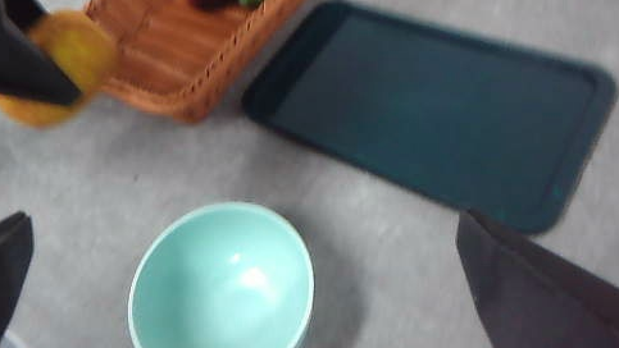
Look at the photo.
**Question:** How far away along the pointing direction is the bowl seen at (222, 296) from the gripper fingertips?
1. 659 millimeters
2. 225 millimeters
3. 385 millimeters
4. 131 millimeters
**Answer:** 2

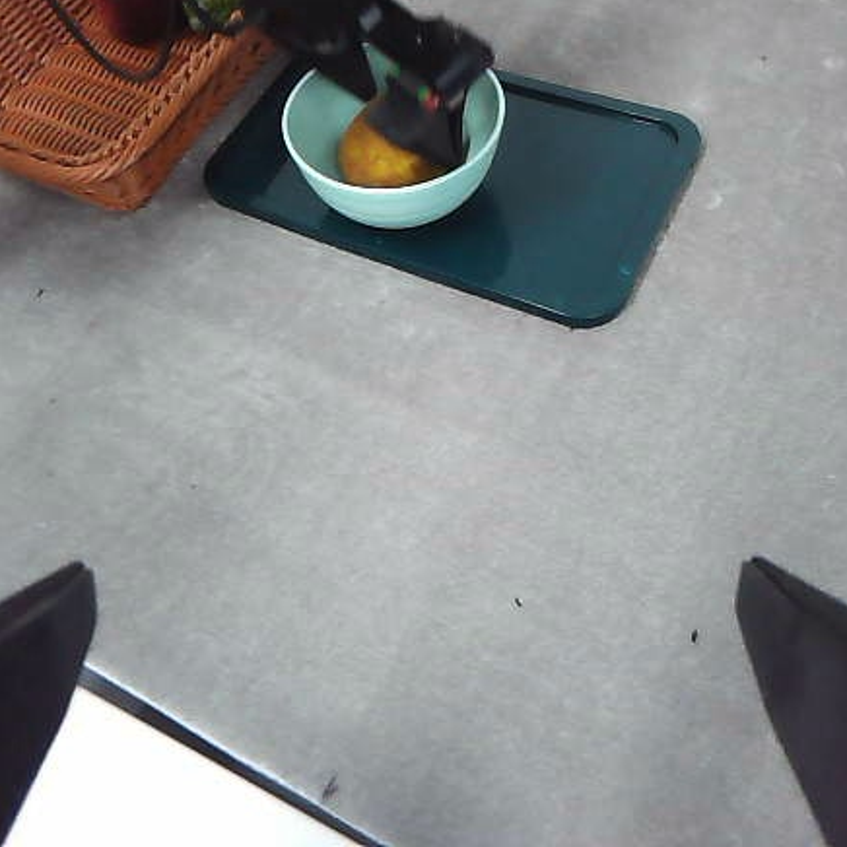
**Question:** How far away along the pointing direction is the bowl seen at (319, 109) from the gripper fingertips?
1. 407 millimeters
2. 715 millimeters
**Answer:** 1

